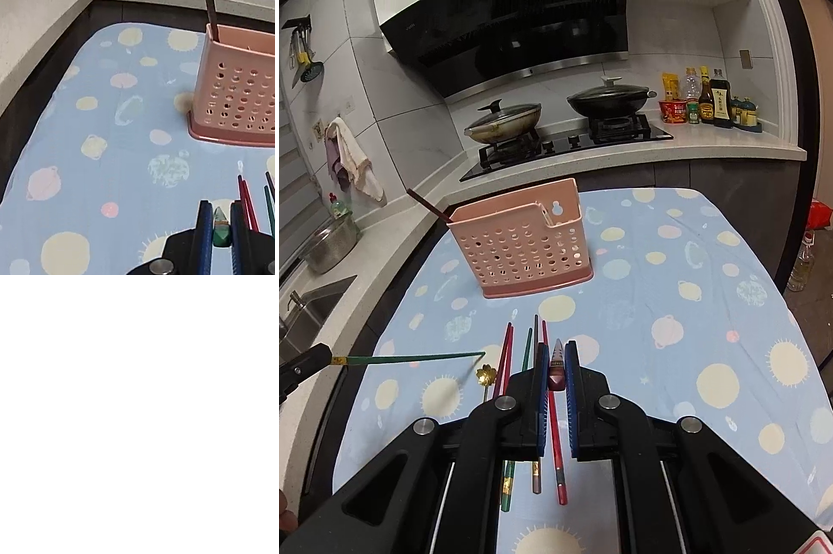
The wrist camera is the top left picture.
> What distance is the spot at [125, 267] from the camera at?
11.0 in.
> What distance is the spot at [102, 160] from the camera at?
14.7 in.
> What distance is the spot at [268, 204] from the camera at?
13.1 in.
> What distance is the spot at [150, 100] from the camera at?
18.2 in.
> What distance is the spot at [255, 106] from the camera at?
14.2 in.
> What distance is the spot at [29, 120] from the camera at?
20.2 in.
